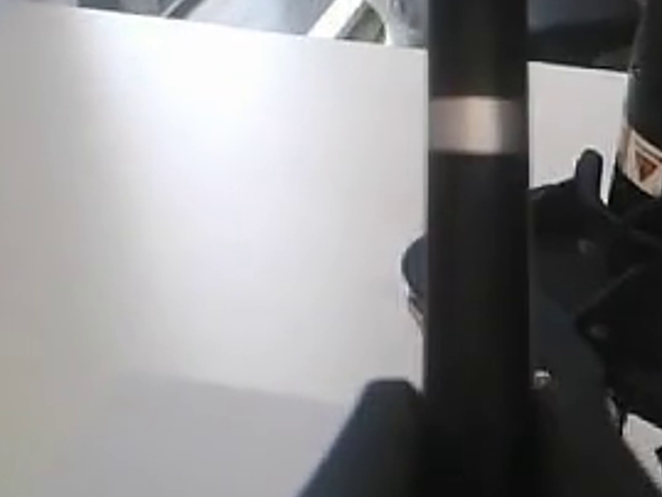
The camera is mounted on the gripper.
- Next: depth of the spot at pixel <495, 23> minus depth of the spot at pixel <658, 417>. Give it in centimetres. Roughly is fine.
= -25
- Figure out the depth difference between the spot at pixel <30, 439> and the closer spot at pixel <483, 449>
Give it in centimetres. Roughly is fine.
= 42
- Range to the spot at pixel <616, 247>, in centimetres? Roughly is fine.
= 35
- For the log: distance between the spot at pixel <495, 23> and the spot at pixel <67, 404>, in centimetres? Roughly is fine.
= 46
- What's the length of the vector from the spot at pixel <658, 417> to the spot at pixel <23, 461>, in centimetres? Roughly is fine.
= 27
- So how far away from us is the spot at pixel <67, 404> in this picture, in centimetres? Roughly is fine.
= 54
